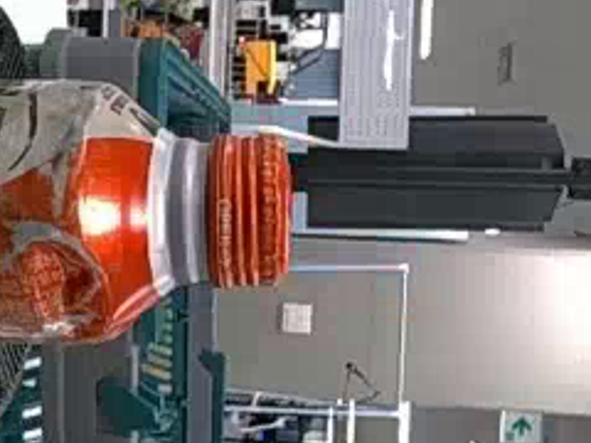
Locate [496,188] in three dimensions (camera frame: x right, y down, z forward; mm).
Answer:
(551, -93, 1560)

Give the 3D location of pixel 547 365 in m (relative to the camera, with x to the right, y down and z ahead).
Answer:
(1.034, 0.597, 2.356)

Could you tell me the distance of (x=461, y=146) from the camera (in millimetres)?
1585

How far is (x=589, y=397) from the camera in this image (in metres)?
2.366

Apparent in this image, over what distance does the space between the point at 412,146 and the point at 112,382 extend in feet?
4.647

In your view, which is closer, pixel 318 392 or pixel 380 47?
pixel 380 47

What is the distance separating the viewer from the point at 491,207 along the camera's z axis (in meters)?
1.608

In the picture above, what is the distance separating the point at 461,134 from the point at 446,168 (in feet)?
0.510

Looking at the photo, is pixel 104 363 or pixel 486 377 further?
pixel 486 377

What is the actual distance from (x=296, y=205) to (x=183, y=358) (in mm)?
1786

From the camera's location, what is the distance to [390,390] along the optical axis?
2306 mm

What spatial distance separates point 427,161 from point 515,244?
1.106 meters

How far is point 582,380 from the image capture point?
236.1 centimetres

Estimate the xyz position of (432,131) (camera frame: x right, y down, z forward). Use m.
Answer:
(0.392, -0.263, 1.613)

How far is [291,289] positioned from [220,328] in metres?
0.358

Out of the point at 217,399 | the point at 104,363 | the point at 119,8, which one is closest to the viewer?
the point at 104,363

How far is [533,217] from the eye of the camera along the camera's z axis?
1635 millimetres

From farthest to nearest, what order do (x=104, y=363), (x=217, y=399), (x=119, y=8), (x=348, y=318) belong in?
(x=348, y=318) > (x=119, y=8) > (x=217, y=399) > (x=104, y=363)

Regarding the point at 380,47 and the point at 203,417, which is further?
the point at 380,47

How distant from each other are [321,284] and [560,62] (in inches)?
86.70

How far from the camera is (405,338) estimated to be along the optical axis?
7.612 ft

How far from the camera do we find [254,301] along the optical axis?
2.317 m

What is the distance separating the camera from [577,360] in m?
2.355
